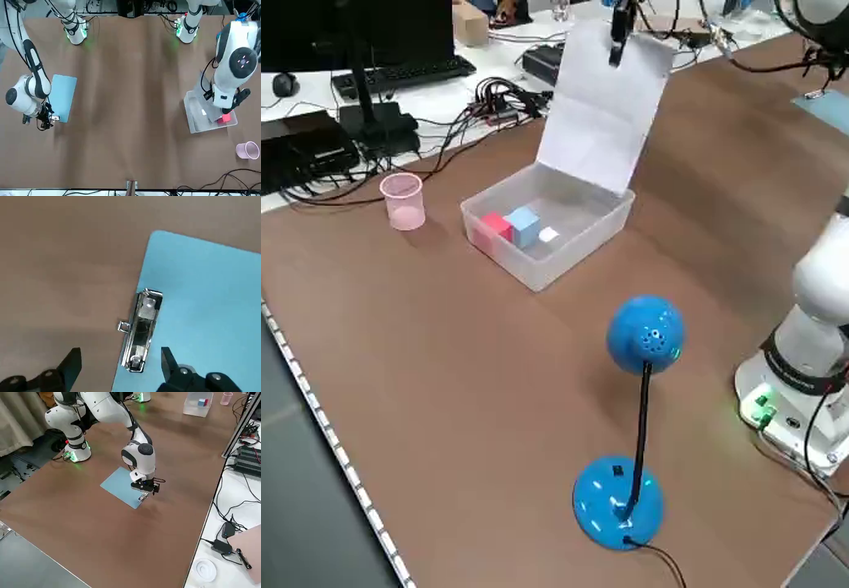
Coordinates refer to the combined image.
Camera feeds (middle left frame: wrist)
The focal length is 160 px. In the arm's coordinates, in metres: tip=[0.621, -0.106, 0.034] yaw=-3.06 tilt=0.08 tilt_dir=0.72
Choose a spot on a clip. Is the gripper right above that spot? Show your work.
Clip: pixel (143, 331)
Going straight down, the gripper lands at: (124, 339)
Error right in the picture ≈ 0.020 m
Error up in the picture ≈ 0.011 m
Picture right, in the arm's axes = (cos(yaw), sin(yaw)) = (cos(-3.06), sin(-3.06)) = (-0.997, -0.082)
Picture up, in the arm's axes = (-sin(yaw), cos(yaw)) = (0.082, -0.997)
Move = error right × picture right + error up × picture up = 0.020 × (-0.997, -0.082) + 0.011 × (0.082, -0.997) = (-0.019, -0.013) m
Target = tip + move = (0.621, -0.106) + (-0.019, -0.013) = (0.602, -0.119) m
Distance to move = √((-0.019)² + (-0.013)²) = 0.023 m
Lined up (within 0.02 m)? 0.023 ≥ 0.02, so no
